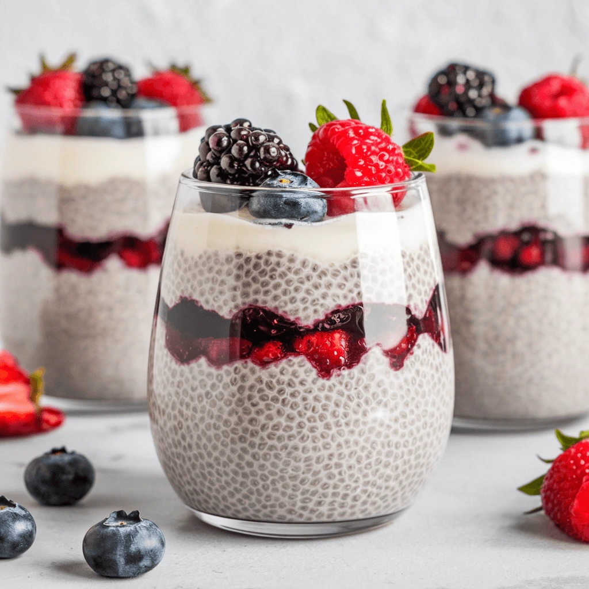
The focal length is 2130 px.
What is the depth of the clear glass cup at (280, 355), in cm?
52.3
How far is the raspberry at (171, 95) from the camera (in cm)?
65.8
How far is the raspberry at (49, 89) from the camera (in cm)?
63.9
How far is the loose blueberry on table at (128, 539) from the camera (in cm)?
50.9
